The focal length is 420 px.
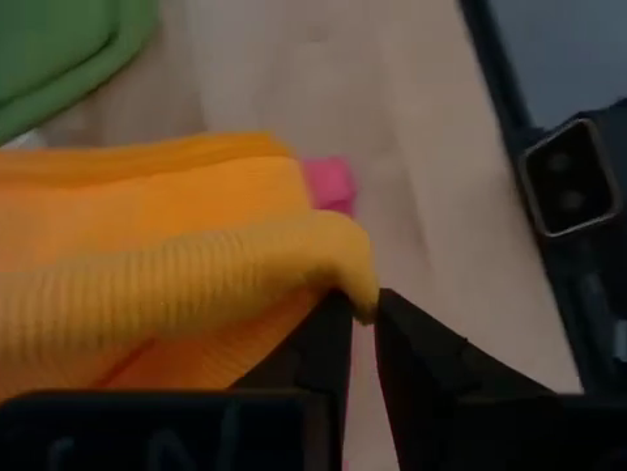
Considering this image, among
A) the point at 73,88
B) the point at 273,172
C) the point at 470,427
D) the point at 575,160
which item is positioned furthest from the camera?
the point at 73,88

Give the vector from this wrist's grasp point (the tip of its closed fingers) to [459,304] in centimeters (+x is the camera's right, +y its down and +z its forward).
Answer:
(5.3, 1.2, 8.4)

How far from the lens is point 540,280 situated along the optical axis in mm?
201

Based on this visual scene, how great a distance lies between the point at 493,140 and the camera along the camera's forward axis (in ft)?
0.723

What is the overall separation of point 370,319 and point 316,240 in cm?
2.3

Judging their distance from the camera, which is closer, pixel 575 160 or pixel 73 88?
pixel 575 160

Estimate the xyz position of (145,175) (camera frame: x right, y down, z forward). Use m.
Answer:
(-0.058, -0.021, 0.150)

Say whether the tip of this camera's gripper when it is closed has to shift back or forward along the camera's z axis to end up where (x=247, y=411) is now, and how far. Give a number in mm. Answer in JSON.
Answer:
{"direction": "back", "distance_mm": 74}

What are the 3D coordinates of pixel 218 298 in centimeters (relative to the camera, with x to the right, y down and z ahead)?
(-2.1, 1.4, 9.5)

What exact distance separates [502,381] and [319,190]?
13.3 centimetres

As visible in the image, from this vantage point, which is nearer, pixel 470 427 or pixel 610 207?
pixel 470 427

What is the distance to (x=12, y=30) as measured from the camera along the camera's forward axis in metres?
0.175

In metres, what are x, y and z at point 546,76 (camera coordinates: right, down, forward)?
(0.132, -0.090, 0.233)

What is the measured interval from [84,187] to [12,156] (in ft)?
0.094

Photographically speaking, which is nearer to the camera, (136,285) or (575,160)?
(136,285)

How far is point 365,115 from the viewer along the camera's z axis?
215mm

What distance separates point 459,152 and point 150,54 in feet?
0.529

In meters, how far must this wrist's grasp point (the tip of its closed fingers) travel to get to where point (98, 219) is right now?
0.094

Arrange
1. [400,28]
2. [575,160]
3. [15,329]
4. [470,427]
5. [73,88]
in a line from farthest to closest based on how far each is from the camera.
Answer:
[400,28] > [73,88] > [575,160] > [15,329] > [470,427]

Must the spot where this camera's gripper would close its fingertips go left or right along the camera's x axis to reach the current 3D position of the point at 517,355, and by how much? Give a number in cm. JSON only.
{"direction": "right", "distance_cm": 8.0}

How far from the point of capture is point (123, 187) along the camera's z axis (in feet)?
0.482

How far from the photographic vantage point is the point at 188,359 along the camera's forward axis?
0.115 metres

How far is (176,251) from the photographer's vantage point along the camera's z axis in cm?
9.7

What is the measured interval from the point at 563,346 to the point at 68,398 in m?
0.214

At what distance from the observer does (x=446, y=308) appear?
0.629 ft

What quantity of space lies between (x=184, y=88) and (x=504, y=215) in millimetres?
170

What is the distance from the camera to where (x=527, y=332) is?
0.633 feet
